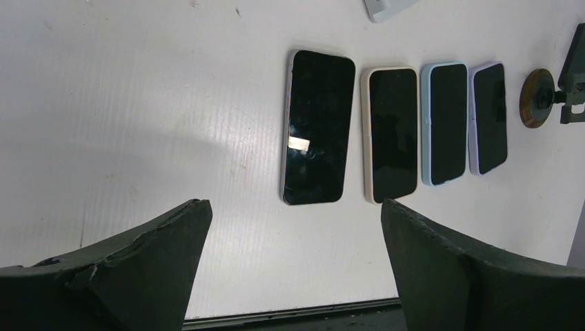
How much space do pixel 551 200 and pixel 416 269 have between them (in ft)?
2.09

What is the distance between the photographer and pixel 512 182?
486 millimetres

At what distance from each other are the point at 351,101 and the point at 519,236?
1.468ft

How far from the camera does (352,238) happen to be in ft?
1.12

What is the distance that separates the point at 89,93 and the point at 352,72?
0.725ft

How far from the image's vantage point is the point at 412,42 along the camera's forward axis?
33.7 cm

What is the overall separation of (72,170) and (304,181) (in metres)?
0.18

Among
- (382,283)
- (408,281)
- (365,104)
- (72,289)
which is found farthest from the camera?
(382,283)

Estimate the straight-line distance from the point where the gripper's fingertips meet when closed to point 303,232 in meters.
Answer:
0.17

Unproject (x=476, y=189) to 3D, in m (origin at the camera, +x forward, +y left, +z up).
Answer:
(0.440, -0.266, -0.032)

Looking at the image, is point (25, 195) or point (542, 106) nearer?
point (25, 195)

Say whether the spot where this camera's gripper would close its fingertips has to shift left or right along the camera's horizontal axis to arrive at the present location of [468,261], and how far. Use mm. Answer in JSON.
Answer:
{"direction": "right", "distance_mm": 45}

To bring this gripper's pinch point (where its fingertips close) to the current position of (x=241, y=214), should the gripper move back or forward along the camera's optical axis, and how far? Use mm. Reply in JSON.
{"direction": "forward", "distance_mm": 123}

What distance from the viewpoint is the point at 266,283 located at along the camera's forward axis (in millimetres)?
297

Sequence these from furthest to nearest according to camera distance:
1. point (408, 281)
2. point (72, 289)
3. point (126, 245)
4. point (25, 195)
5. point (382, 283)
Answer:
1. point (382, 283)
2. point (25, 195)
3. point (408, 281)
4. point (126, 245)
5. point (72, 289)

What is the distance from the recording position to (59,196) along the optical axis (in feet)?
0.67

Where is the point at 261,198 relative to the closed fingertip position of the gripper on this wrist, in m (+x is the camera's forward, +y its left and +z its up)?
(0.130, 0.032, -0.010)

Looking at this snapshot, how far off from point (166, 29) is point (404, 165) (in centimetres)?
27.3

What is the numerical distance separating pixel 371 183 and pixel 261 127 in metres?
0.14

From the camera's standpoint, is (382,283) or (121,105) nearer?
(121,105)

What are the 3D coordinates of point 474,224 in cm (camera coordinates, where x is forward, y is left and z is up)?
(45.3, -27.2, -8.5)

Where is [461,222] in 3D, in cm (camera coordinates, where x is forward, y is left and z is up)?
(43.5, -24.0, -7.9)

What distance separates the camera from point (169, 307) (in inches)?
4.17

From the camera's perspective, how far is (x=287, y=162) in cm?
27.9

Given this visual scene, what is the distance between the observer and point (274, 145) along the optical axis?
277 millimetres

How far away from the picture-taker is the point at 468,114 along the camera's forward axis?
39.5cm

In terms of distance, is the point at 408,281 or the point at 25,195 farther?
the point at 25,195
